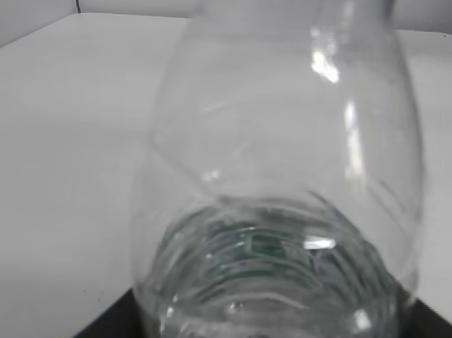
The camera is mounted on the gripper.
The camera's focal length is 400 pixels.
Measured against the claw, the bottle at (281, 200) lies right.
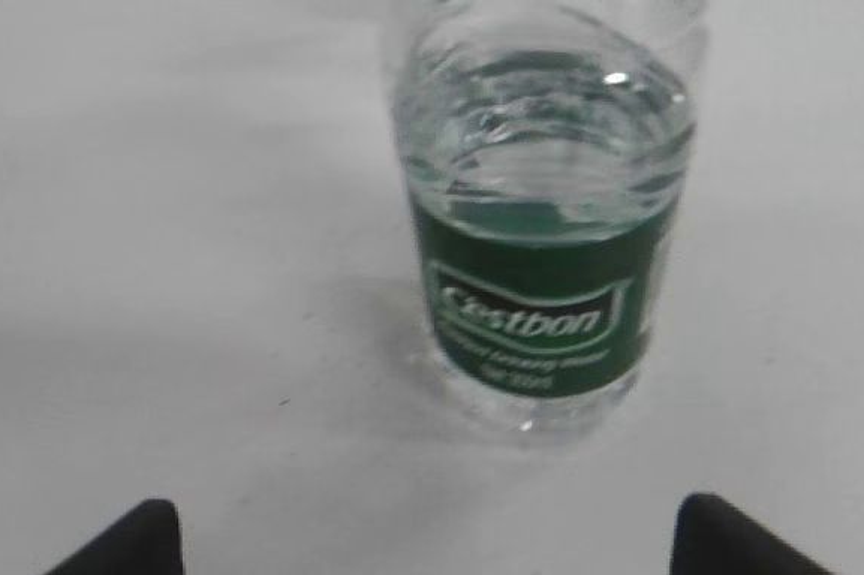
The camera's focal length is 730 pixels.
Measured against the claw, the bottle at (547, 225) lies right.
